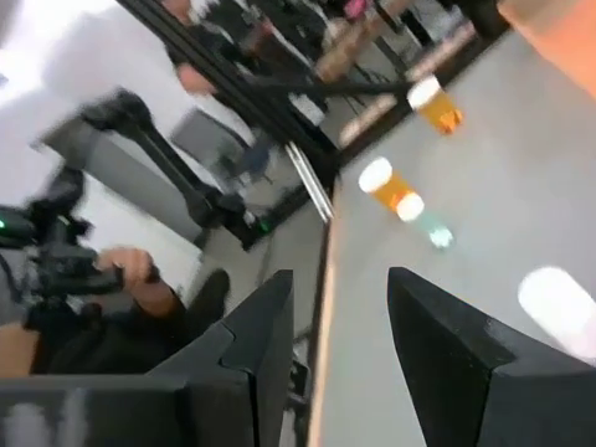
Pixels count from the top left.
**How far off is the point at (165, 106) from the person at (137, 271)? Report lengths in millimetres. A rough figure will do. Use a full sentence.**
The distance from the person at (137, 271) to the point at (165, 106) is 3470 millimeters.

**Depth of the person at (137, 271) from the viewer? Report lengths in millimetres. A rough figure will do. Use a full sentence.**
Seen from the camera, the person at (137, 271) lies at a depth of 612 millimeters.

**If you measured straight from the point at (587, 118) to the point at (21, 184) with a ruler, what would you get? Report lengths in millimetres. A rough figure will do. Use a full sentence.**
The straight-line distance between the point at (587, 118) and the point at (21, 184) is 4113 millimeters.

